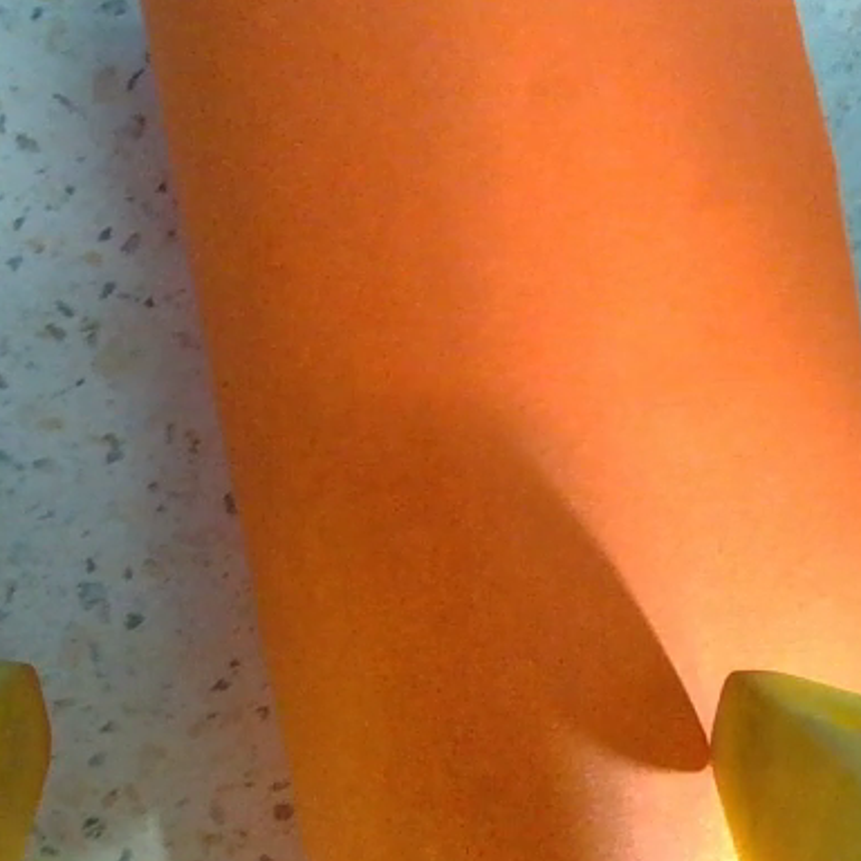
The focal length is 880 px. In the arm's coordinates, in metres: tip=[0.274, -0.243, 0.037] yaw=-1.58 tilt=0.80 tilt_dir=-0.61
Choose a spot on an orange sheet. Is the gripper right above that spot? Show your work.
Orange sheet: at (503, 162)
Where the gripper would land: (377, 716)
Offset right in the picture: about 0.002 m
Offset up in the picture: about 0.056 m
Picture right, in the arm's axes = (cos(yaw), sin(yaw)) = (cos(-1.58), sin(-1.58)) = (-0.009, -1.000)
Picture up, in the arm's axes = (-sin(yaw), cos(yaw)) = (1.000, -0.009)
Move = offset right * picture right + offset up * picture up = 0.002 * (-0.009, -1.000) + 0.056 * (1.000, -0.009) = (0.056, -0.003) m
Target = tip + move = (0.274, -0.243) + (0.056, -0.003) = (0.330, -0.246) m
Length of the move = sqrt(0.056^2 + (-0.003)^2) = 0.056 m
Lined up (within 0.02 m)? 0.056 >= 0.02, so no
